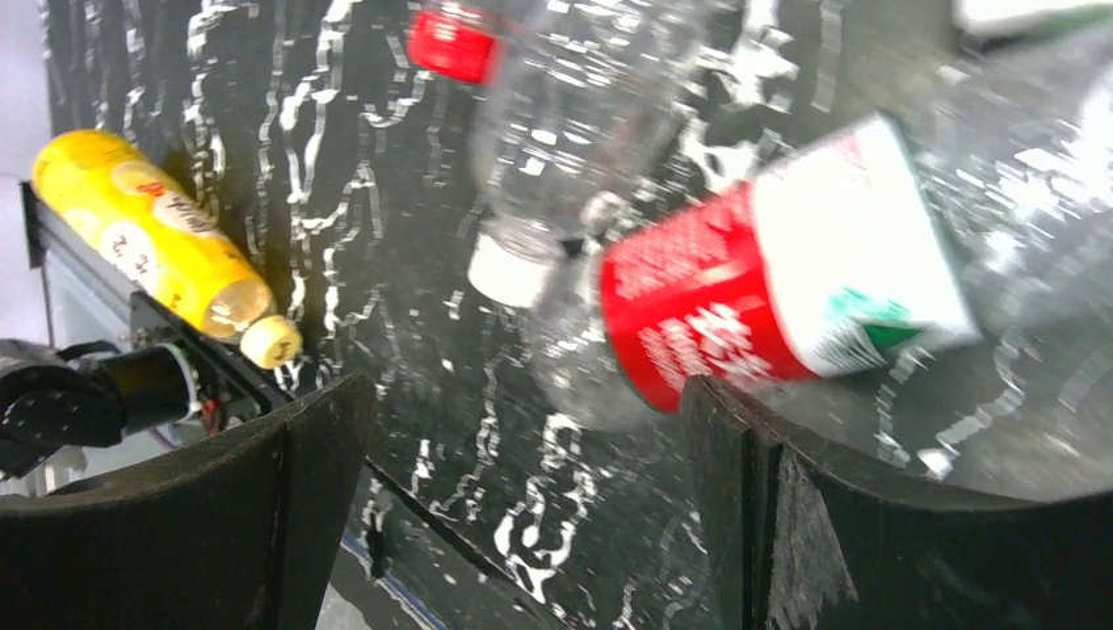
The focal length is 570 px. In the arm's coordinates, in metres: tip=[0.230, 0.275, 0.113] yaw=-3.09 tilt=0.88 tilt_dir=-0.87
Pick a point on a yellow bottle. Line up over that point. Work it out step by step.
Yellow bottle: pixel (125, 206)
Spot straight below the gripper: (594, 356)
Gap right in the picture ~ -0.342 m
Gap up in the picture ~ 0.042 m
Picture right, in the arm's axes = (cos(yaw), sin(yaw)) = (cos(-3.09), sin(-3.09)) = (-0.999, -0.052)
Picture up, in the arm's axes = (-sin(yaw), cos(yaw)) = (0.052, -0.999)
Move = gap right * picture right + gap up * picture up = -0.342 * (-0.999, -0.052) + 0.042 * (0.052, -0.999) = (0.344, -0.024) m
New position = tip + move = (0.230, 0.275) + (0.344, -0.024) = (0.574, 0.251) m
Distance to move = sqrt(0.344**2 + (-0.024)**2) = 0.345 m
Lined up to begin with (within 0.02 m)? 0.345 >= 0.02, so no
